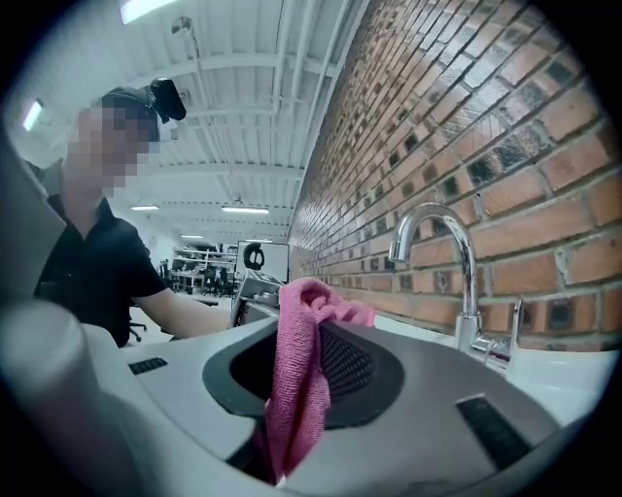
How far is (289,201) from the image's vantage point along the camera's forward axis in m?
3.788

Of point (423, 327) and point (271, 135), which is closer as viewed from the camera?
point (423, 327)

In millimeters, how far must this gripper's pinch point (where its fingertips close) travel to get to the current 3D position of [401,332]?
325

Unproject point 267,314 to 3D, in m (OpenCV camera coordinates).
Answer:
(-0.041, 0.070, 0.141)

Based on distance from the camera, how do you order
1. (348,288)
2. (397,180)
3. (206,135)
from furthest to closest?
1. (206,135)
2. (348,288)
3. (397,180)

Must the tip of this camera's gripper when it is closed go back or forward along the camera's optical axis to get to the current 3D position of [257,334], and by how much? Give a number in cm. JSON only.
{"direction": "back", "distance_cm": 3.5}

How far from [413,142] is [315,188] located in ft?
3.934

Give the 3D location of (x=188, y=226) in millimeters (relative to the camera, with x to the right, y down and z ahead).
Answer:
(-3126, -536, 3210)

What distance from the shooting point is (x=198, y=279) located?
3412 mm

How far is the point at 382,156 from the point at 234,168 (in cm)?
261.4

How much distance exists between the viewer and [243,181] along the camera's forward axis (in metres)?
2.776

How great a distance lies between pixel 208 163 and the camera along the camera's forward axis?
6.931 feet

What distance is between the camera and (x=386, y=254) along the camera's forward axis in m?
0.421

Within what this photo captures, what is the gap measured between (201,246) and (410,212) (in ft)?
14.524

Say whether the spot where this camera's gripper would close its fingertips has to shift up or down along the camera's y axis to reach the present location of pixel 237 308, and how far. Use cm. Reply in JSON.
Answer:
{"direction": "down", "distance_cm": 3.5}

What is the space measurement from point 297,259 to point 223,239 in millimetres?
2446

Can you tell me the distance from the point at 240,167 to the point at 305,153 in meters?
1.166

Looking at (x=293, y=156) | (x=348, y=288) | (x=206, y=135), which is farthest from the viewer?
(x=293, y=156)

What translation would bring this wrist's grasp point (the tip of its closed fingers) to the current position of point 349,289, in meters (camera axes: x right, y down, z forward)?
(0.202, 0.145, 0.539)

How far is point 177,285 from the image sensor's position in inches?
125.15

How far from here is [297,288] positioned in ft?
0.338

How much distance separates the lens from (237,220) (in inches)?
143.90

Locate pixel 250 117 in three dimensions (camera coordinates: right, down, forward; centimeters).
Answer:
(-71.7, -163.4, 142.1)

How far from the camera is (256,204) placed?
380.5 cm

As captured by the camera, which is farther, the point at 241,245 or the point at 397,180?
the point at 241,245

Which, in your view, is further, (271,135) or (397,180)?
(271,135)

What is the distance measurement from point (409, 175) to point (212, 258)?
433.7 centimetres
